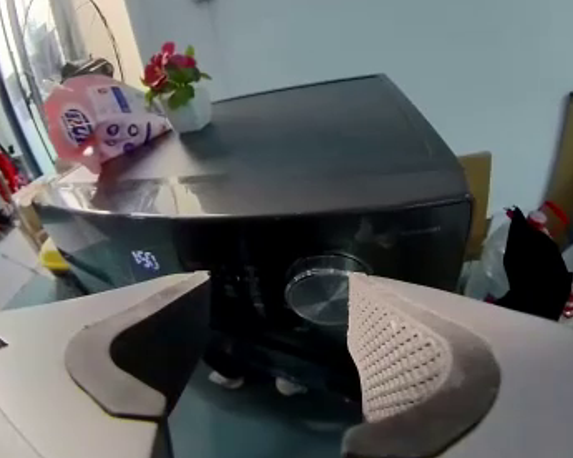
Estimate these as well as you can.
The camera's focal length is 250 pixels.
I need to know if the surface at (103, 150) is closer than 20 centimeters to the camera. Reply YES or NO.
NO
